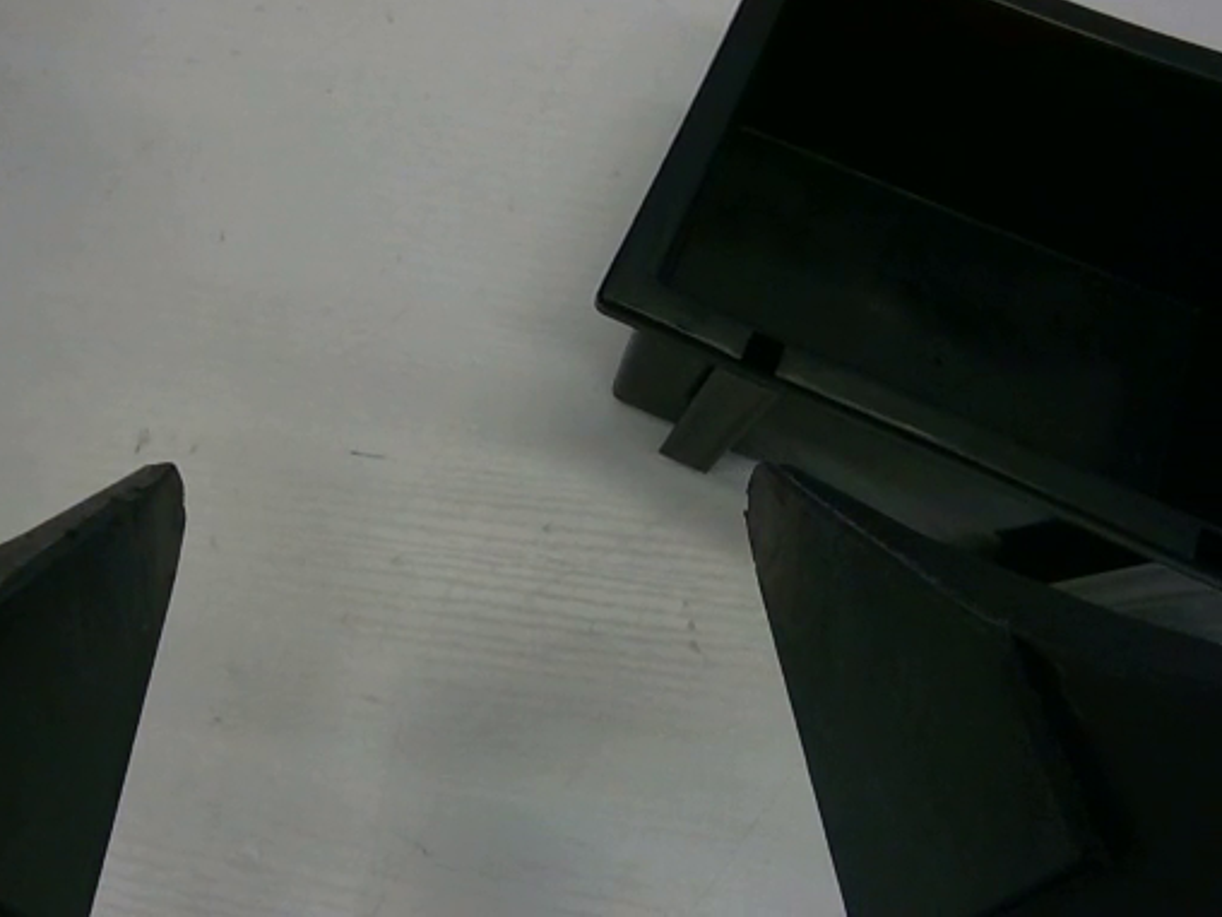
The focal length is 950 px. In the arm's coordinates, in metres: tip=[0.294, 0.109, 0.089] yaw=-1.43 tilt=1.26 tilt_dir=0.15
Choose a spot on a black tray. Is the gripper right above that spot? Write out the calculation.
Black tray: pixel (944, 220)
Going straight down, the gripper lands at: (479, 570)
Error right in the image ~ 0.137 m
Error up in the image ~ 0.102 m
Image right, in the arm's axes = (cos(yaw), sin(yaw)) = (cos(-1.43), sin(-1.43)) = (0.140, -0.990)
Image up, in the arm's axes = (-sin(yaw), cos(yaw)) = (0.990, 0.140)
Move = error right * image right + error up * image up = 0.137 * (0.140, -0.990) + 0.102 * (0.990, 0.140) = (0.120, -0.121) m
Target = tip + move = (0.294, 0.109) + (0.120, -0.121) = (0.414, -0.012) m
Length of the move = sqrt(0.120**2 + (-0.121)**2) = 0.170 m
Lined up (within 0.02 m)? 0.170 >= 0.02, so no
